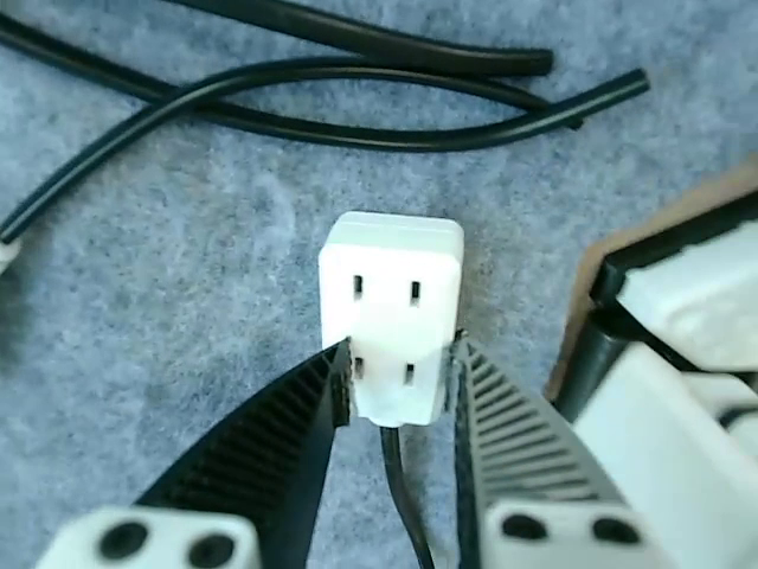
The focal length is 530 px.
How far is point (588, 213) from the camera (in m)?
0.15
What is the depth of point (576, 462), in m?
0.09
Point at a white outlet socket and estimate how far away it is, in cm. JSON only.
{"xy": [391, 279], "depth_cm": 13.2}
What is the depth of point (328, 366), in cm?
12.4
